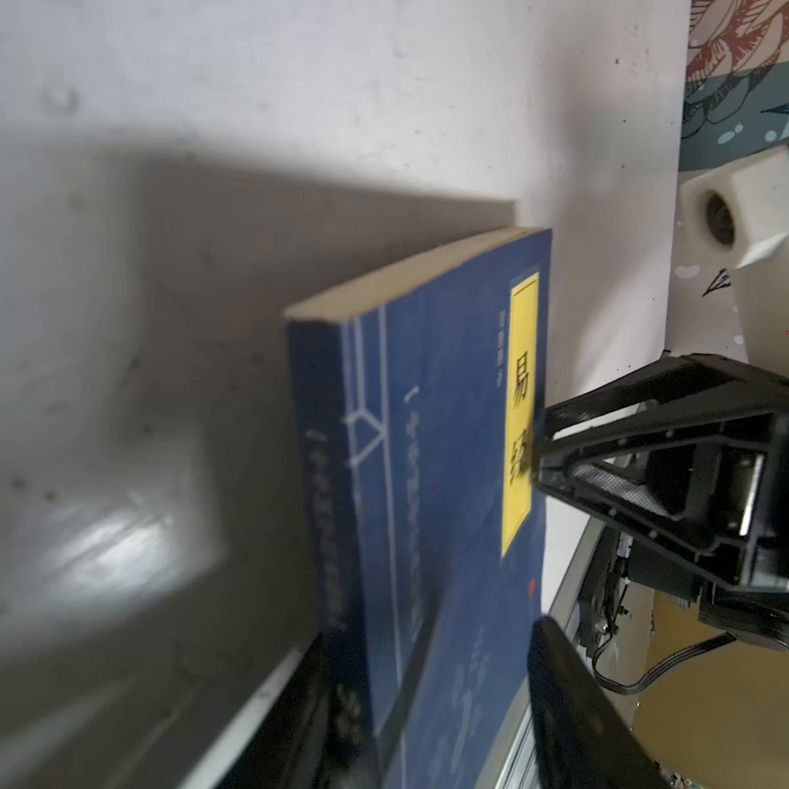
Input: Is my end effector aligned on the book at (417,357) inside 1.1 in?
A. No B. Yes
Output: A
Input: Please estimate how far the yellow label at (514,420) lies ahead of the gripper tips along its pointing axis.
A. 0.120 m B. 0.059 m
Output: B
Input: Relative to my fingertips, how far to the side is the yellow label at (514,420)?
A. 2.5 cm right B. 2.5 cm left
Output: A
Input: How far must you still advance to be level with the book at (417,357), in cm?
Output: 1.1 cm
